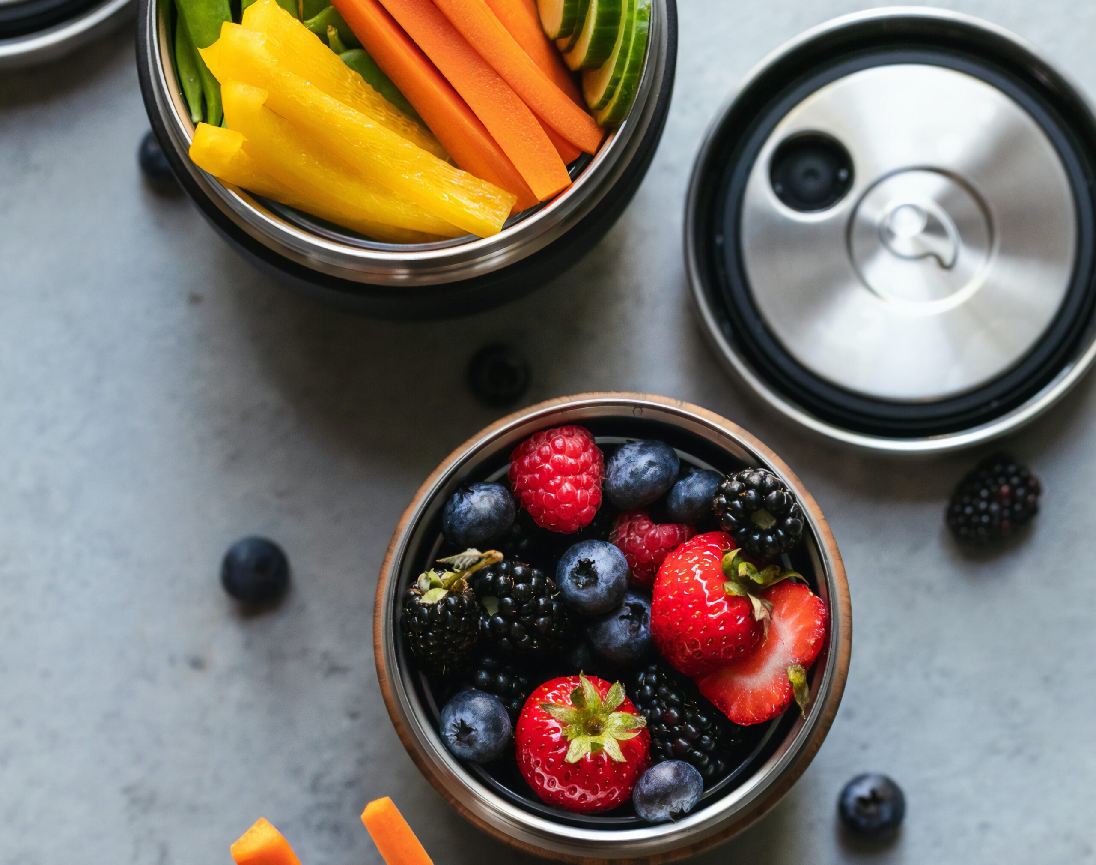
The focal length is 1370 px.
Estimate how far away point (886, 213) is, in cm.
36.2
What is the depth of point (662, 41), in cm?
31.0
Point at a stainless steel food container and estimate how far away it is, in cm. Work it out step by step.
Pixel: (538, 818)
Edges: (548, 403), (660, 861)
Apparent span = √((660 − 548)² + (861 − 403)²) = 471 px
Physical span ≈ 10.4 cm
Depth = focal length × physical span / apparent span = 1370 × 10.4 / 471 = 30.3 cm
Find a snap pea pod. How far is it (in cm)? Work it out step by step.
Pixel: (188, 69)
Edges: (179, 16), (196, 122)
Apparent span = √((196 − 179)² + (122 − 16)²) = 107 px
Physical span ≈ 2.4 cm
Depth = focal length × physical span / apparent span = 1370 × 2.4 / 107 = 30.7 cm
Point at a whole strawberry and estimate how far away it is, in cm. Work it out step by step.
Pixel: (709, 604)
Edges: (683, 672), (733, 540)
Apparent span = √((733 − 683)² + (672 − 540)²) = 141 px
Physical span ≈ 3.0 cm
Depth = focal length × physical span / apparent span = 1370 × 3.0 / 141 = 29.1 cm
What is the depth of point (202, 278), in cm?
37.8
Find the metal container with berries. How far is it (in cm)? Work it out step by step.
Pixel: (614, 627)
Edges: (374, 637), (850, 617)
Apparent span = √((850 − 374)² + (637 − 617)²) = 476 px
Physical span ≈ 10.5 cm
Depth = focal length × physical span / apparent span = 1370 × 10.5 / 476 = 30.2 cm
